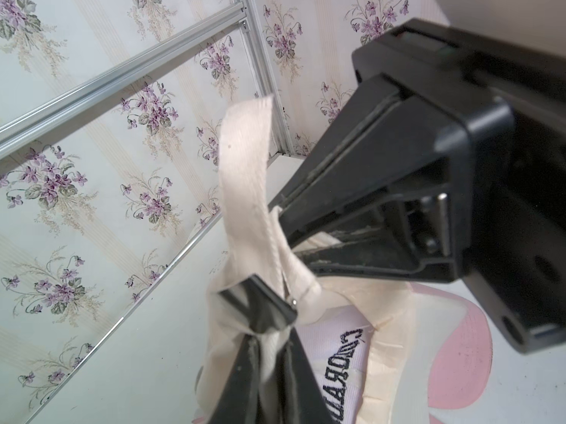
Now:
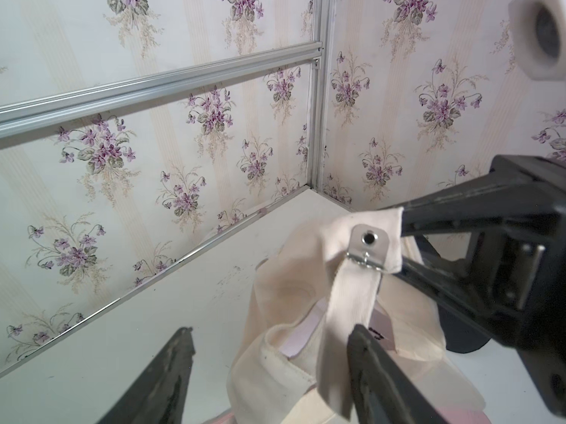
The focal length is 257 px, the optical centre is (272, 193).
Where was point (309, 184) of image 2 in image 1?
[280, 150]
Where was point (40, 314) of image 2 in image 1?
[47, 356]
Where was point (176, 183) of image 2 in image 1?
[140, 191]
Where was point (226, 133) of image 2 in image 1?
[175, 126]
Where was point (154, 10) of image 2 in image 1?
[48, 23]
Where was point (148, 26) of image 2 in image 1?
[48, 42]
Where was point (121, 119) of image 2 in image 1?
[57, 146]
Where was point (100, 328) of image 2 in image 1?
[109, 350]
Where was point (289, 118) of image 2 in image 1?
[236, 91]
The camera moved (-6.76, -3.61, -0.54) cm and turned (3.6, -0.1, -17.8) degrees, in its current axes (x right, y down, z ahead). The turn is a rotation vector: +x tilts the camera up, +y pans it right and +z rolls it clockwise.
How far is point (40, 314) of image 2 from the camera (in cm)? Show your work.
Same point in image 1: (47, 356)
Lens distortion: small, but non-square pixels can throw off triangulation
Estimated depth ≈ 48.9 cm
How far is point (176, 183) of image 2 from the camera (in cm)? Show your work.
Same point in image 1: (140, 191)
Lens distortion: small
Corrected for the turn = (140, 191) rotated by (-3.6, 0.1, 17.8) degrees = (145, 167)
Parallax in x = 145 − 176 = -31 px
Pixels from centre = 145 − 272 = -127 px
Depth = (focal length × move right − pixels from centre × move ahead) ÷ parallax = (257 × (-6.76) − (-127) × (-0.54)) ÷ (-31) = (-1737.32 − 68.58) ÷ (-31) = -1805.9 ÷ (-31) = 58.3 cm
